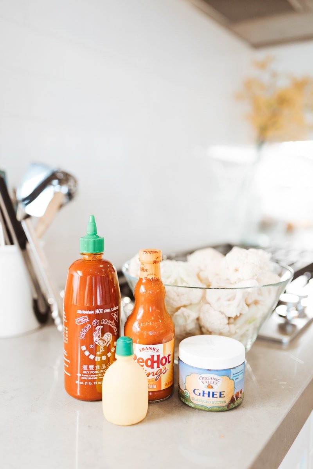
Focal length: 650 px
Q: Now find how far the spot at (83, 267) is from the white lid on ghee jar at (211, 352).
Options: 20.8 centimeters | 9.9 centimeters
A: 20.8 centimeters
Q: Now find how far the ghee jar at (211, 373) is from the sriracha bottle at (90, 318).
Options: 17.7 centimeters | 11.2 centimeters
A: 17.7 centimeters
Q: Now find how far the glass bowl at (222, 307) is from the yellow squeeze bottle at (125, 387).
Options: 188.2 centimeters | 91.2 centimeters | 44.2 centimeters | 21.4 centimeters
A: 21.4 centimeters
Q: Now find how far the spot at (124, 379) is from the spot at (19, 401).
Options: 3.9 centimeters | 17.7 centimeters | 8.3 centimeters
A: 17.7 centimeters
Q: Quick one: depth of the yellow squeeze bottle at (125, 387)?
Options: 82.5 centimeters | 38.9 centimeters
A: 82.5 centimeters
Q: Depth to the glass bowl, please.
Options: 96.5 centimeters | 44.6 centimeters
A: 96.5 centimeters
